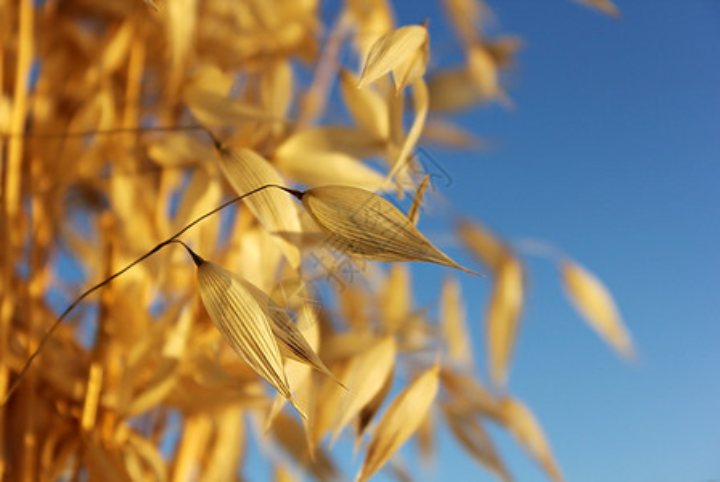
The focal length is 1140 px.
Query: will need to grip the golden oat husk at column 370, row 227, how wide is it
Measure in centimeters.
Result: 0.7 centimeters wide.
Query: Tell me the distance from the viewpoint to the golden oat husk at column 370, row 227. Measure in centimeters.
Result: 13.7 centimeters or so.
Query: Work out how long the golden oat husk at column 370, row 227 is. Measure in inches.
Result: 0.9 inches or so.
